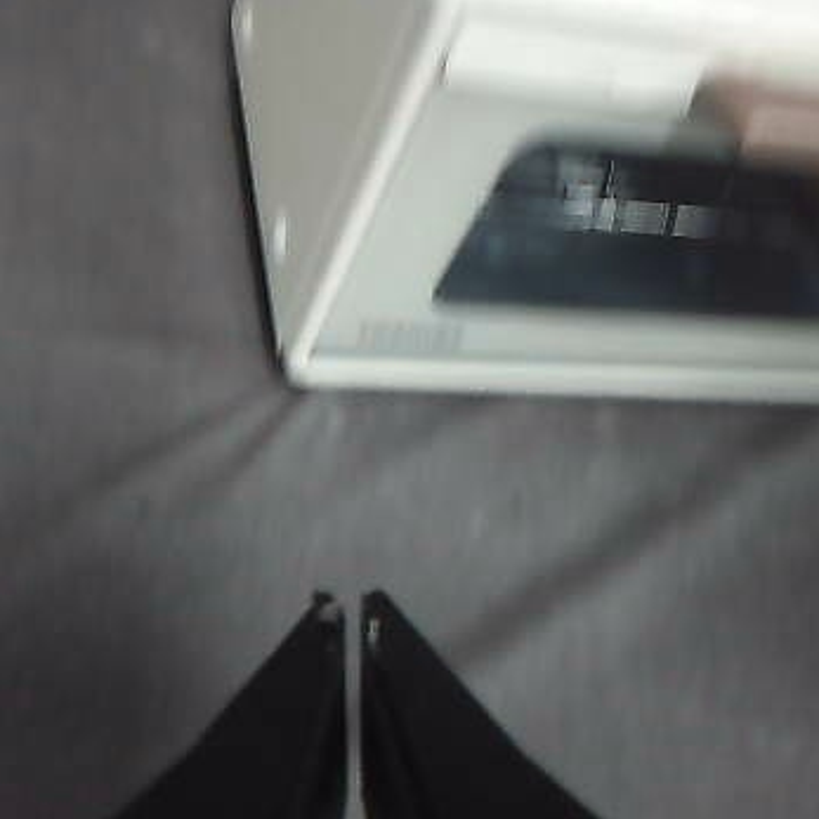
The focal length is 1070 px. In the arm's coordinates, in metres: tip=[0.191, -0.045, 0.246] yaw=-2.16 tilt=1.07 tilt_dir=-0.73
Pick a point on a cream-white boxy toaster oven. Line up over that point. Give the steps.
Cream-white boxy toaster oven: at (645, 97)
Going straight down, the gripper lands: below the picture
Gap right in the picture ≈ 0.095 m
Gap up in the picture ≈ 0.193 m
Picture right, in the arm's axes = (cos(yaw), sin(yaw)) = (cos(-2.16), sin(-2.16)) = (-0.556, -0.831)
Picture up, in the arm's axes = (-sin(yaw), cos(yaw)) = (0.831, -0.556)
Move = gap right × picture right + gap up × picture up = 0.095 × (-0.556, -0.831) + 0.193 × (0.831, -0.556) = (0.108, -0.186) m
Goal = tip + move = (0.191, -0.045) + (0.108, -0.186) = (0.299, -0.231) m
Length of the move = √(0.108² + (-0.186)²) = 0.215 m
Lined up before moving (within 0.02 m)? 0.215 ≥ 0.02, so no
